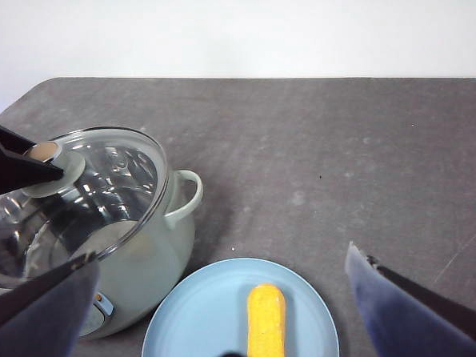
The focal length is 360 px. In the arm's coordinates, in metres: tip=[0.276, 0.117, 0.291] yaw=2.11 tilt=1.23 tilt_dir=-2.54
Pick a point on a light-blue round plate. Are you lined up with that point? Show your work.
Light-blue round plate: pixel (197, 321)
Where the gripper would land if lowered vertically: below the image
Offset right in the image ≈ -0.071 m
Offset up in the image ≈ 0.129 m
Image right, in the arm's axes = (cos(yaw), sin(yaw)) = (cos(2.11), sin(2.11)) = (-0.513, 0.858)
Image up, in the arm's axes = (-sin(yaw), cos(yaw)) = (-0.858, -0.513)
Move = offset right × image right + offset up × image up = -0.071 × (-0.513, 0.858) + 0.129 × (-0.858, -0.513) = (-0.074, -0.127) m
New position = tip + move = (0.276, 0.117) + (-0.074, -0.127) = (0.202, -0.010) m
Distance to move = √((-0.074)² + (-0.127)²) = 0.147 m
Lined up (within 0.02 m)? 0.147 ≥ 0.02, so no
